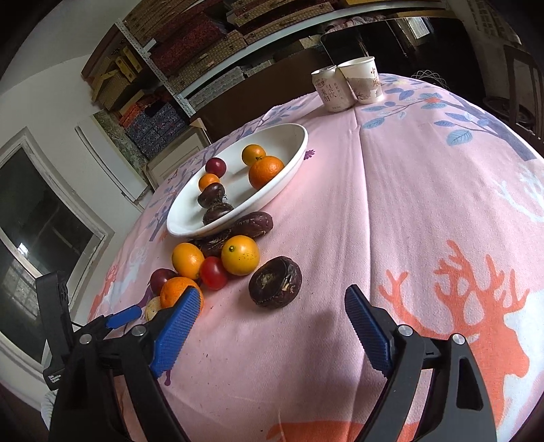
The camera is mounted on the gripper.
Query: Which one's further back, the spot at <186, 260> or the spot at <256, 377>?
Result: spot at <186, 260>
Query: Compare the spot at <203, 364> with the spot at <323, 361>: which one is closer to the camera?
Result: spot at <323, 361>
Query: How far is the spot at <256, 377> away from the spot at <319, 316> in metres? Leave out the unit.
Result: 0.061
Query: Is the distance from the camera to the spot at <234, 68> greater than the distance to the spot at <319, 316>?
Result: yes
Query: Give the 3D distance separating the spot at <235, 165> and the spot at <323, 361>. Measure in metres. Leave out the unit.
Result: 0.353
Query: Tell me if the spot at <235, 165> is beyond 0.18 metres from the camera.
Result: yes
